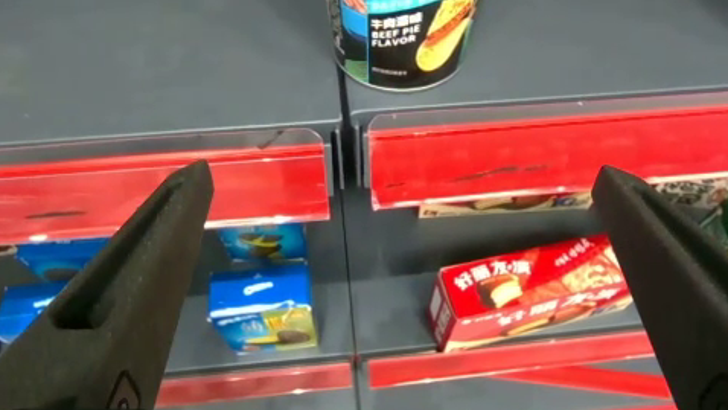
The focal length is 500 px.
[INFO] est. distance the spot at [174, 378] to the red box located at [533, 294]: 37.7 cm.
[INFO] the spot at [392, 41] camera range: 20.1 cm.
[INFO] farther item, the spot at [72, 23] vs the red box located at [533, 294]: The red box located at [533, 294].
[INFO] real distance the spot at [672, 90] to the spot at [32, 357]: 25.1 cm.
